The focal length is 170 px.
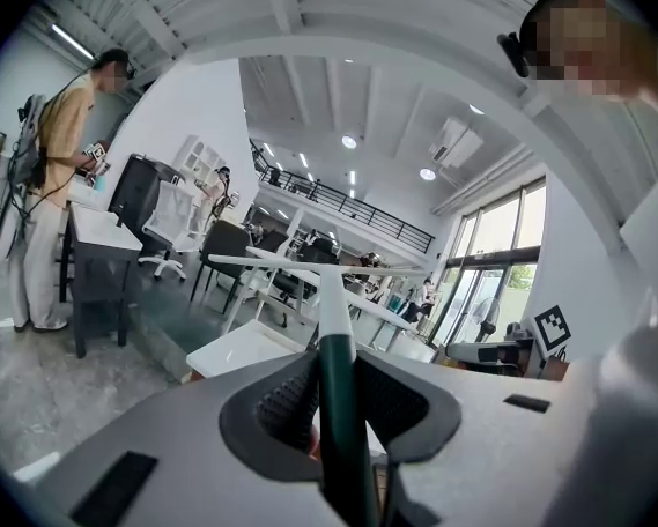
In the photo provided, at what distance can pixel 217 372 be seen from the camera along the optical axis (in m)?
0.389

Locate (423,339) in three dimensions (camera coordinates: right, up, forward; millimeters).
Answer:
(2692, -2158, 4345)

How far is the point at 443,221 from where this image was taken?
5855mm

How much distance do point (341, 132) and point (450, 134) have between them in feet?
13.060

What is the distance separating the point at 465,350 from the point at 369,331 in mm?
3308

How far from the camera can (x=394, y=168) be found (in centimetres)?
612.6

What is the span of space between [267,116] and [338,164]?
364.0 cm

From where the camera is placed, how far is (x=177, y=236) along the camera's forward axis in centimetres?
128.7

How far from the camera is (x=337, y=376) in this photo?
8.5 centimetres

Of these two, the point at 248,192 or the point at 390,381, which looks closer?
the point at 390,381

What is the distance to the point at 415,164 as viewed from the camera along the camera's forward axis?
5.564 m

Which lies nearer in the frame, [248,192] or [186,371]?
[186,371]

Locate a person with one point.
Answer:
(59,183)

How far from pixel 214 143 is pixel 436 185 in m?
6.991

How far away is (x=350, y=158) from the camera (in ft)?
21.096

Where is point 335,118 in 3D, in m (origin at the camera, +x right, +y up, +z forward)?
(0.221, 5.191, 5.190)

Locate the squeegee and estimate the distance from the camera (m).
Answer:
(333, 368), 0.088 m

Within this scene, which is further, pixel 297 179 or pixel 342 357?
pixel 297 179

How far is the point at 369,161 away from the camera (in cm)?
623.7
